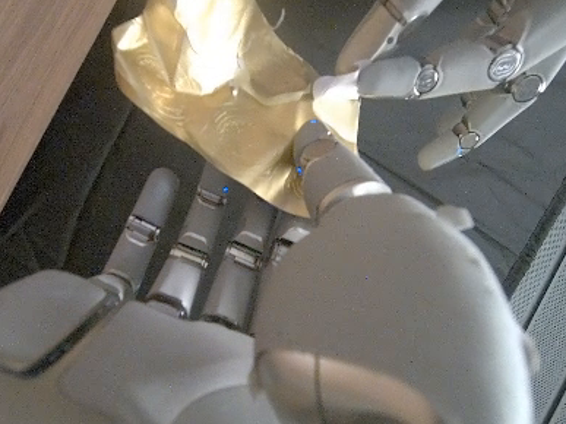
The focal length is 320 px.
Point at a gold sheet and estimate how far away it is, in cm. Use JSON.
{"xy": [212, 89], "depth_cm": 12.7}
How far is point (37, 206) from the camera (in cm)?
50.8
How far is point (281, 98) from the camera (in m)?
0.135
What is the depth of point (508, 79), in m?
0.144
